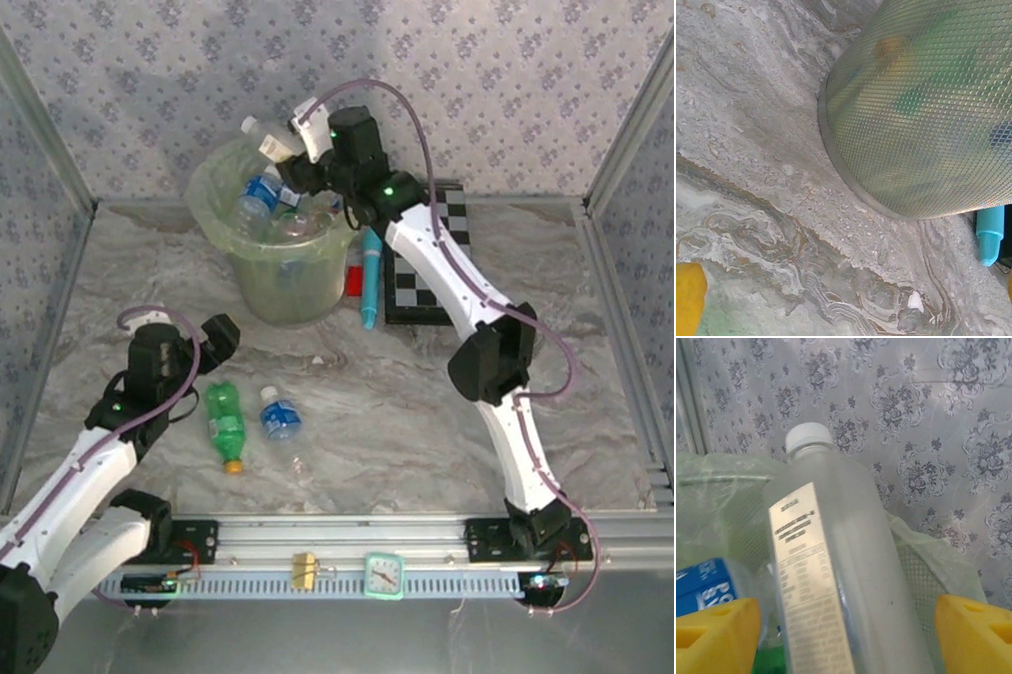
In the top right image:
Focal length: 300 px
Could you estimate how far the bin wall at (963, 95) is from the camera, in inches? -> 7.2 inches or so.
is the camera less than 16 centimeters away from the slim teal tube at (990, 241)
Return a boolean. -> False
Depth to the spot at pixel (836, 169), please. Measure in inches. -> The camera is 11.8 inches from the spot at pixel (836, 169).
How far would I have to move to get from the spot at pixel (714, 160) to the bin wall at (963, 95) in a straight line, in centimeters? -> Around 18.5 centimeters, point to point.
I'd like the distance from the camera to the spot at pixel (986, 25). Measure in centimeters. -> Maybe 15.8 centimeters.
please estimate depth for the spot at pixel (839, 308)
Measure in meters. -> Its depth is about 0.251 meters.
